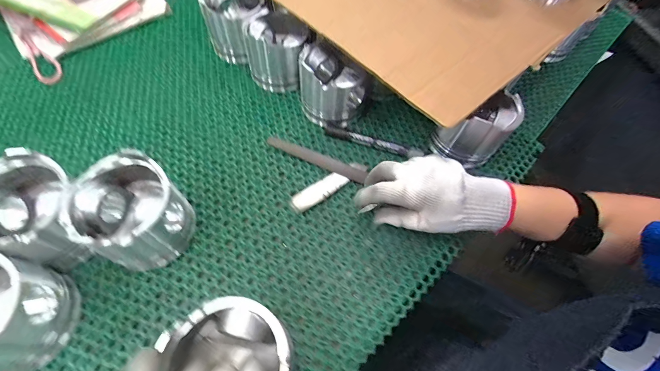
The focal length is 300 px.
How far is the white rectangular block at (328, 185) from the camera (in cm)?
37.8
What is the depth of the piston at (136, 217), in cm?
30.3
